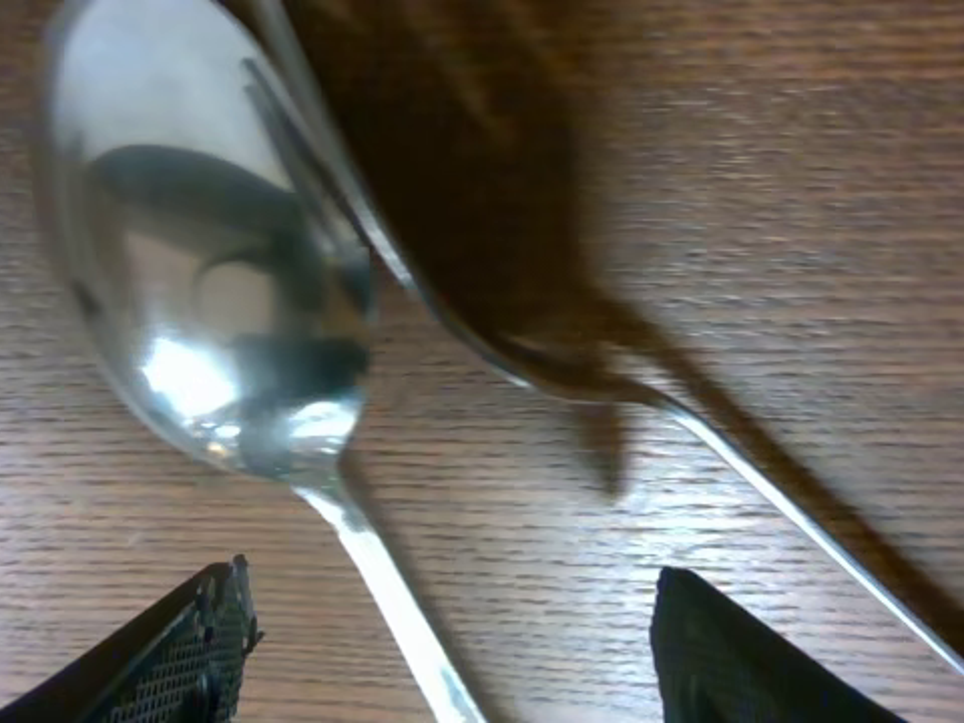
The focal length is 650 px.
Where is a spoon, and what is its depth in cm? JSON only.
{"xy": [211, 260], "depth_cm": 8.2}
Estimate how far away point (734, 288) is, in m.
0.092
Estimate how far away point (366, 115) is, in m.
0.085
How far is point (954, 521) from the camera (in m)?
0.107
